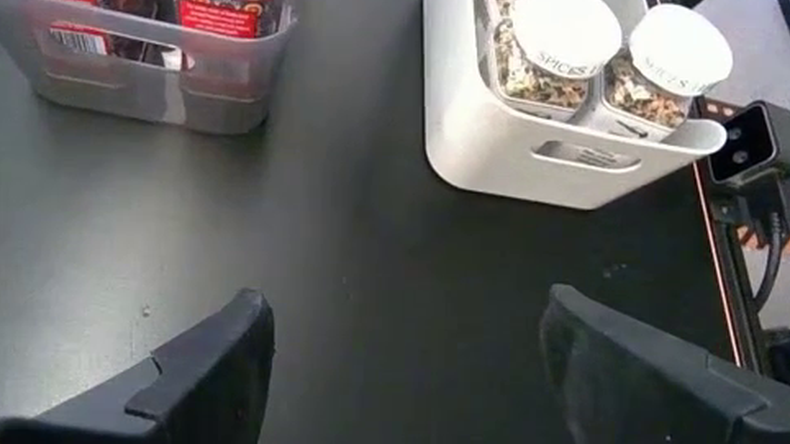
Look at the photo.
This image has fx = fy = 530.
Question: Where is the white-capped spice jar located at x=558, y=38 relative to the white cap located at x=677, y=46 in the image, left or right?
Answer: Left.

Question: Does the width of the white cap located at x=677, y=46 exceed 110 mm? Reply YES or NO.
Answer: NO.

